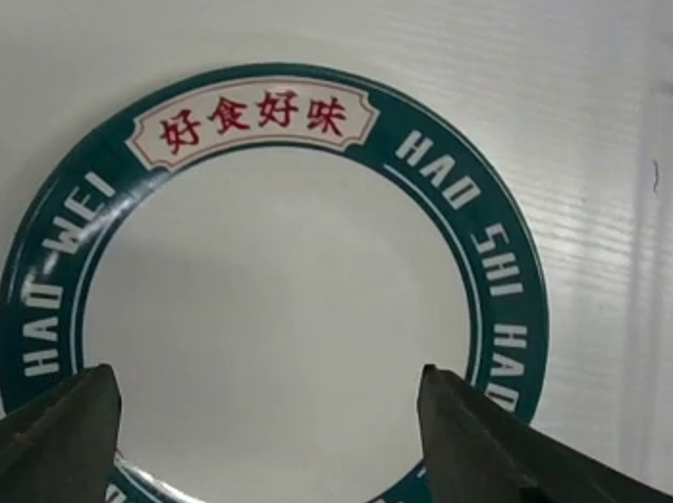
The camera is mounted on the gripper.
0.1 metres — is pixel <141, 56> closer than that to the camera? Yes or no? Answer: no
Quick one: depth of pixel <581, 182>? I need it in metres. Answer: Depth: 0.268 metres.
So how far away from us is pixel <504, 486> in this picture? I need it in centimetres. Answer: It's 8.9 centimetres away.
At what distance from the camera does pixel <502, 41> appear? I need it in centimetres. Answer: Maybe 26.0 centimetres.
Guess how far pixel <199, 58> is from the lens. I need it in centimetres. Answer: It's roughly 24.5 centimetres from the lens.
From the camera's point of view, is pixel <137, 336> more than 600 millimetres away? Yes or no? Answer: no
